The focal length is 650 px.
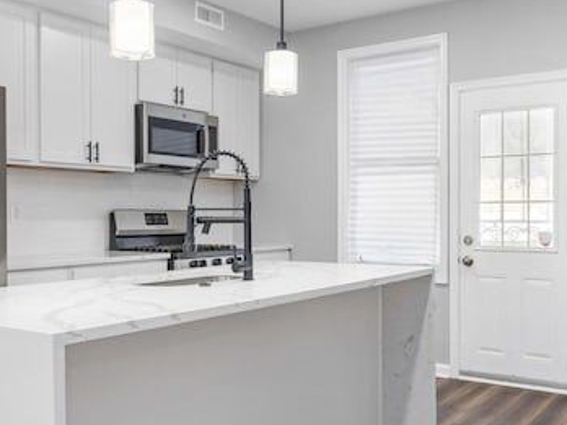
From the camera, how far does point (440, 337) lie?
461cm

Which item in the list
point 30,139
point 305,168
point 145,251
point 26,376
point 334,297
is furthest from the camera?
point 305,168

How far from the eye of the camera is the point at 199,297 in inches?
71.7

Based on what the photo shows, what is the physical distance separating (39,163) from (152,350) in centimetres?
225

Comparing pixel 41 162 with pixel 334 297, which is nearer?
pixel 334 297

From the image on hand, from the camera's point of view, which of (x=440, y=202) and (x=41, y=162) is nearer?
(x=41, y=162)

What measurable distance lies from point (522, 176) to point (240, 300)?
3.08m

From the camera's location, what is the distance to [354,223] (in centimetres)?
510

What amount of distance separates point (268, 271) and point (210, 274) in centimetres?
25

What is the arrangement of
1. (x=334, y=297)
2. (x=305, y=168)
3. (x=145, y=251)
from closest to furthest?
1. (x=334, y=297)
2. (x=145, y=251)
3. (x=305, y=168)

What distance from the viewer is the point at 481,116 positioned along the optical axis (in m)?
4.44

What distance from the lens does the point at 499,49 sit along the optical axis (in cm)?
438

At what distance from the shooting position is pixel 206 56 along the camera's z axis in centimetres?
493

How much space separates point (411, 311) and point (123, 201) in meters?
2.46

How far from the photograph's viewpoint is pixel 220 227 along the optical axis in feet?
18.3

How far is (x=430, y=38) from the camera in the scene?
4660mm

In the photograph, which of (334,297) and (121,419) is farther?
(334,297)

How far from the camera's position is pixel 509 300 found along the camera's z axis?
170 inches

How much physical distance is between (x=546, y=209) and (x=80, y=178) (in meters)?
3.05

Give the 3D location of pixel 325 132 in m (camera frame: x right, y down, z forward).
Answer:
(0.33, -0.64, 5.19)

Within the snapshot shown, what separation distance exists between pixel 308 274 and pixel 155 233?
2.38 metres

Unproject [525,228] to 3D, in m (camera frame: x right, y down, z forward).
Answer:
(1.59, 0.11, 4.27)

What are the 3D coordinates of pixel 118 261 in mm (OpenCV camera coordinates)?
(-991, 293, 3897)
